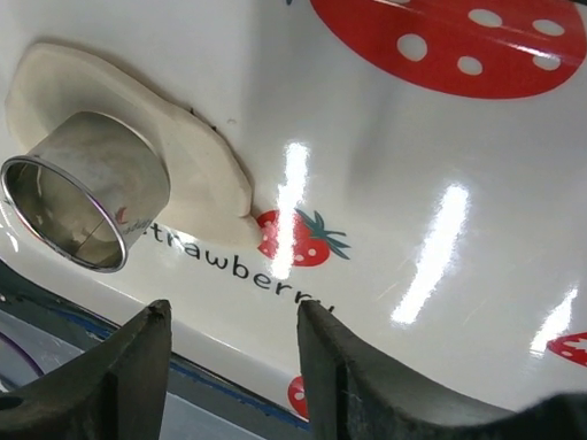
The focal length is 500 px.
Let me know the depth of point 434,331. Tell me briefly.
Its depth is about 8.3 inches.
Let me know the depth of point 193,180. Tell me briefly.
Its depth is about 7.8 inches.
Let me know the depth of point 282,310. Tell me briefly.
Its depth is about 9.7 inches.
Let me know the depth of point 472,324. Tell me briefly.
Its depth is about 7.8 inches.
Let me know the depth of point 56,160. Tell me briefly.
Its depth is about 6.8 inches.
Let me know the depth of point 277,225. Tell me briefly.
Its depth is about 8.0 inches.
